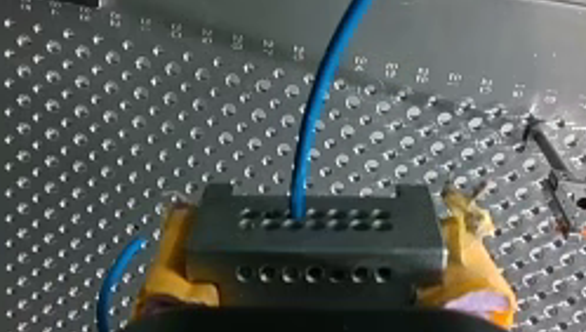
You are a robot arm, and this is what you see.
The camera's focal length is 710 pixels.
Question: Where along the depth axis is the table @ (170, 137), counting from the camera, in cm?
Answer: 49.0 cm

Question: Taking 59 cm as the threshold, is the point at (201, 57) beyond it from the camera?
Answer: no

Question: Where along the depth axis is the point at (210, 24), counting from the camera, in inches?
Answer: 18.2 in

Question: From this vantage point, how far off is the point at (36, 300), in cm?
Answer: 54.8 cm

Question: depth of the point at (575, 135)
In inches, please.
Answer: 17.7 in

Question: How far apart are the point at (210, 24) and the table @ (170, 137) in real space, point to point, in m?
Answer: 0.082 m

